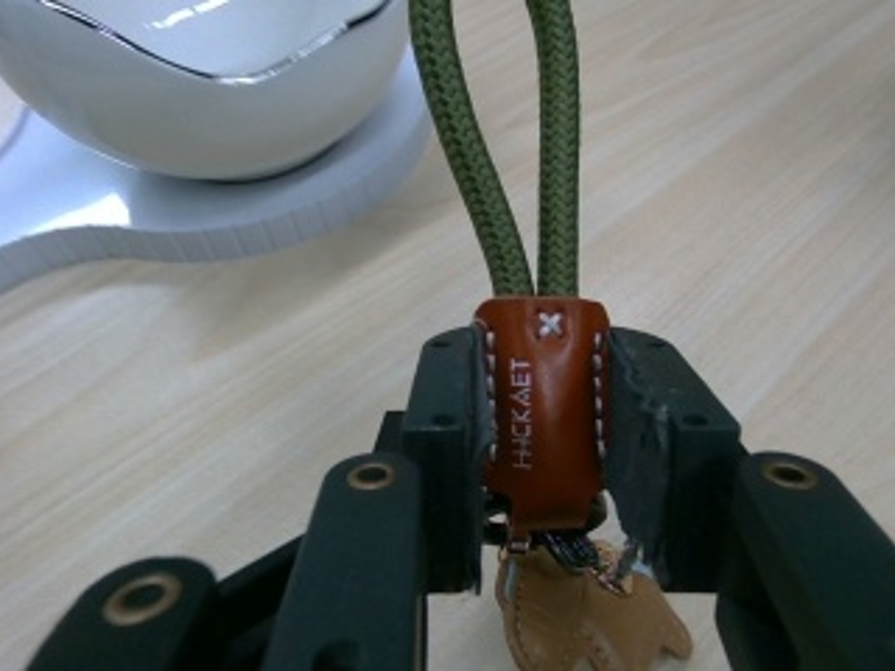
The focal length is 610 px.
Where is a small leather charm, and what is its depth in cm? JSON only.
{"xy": [546, 348], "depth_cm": 9.0}
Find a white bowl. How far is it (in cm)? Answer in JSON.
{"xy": [208, 90], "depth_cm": 16.6}
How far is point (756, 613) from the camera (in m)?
0.066
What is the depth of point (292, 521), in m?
0.166
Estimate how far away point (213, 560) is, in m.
0.159
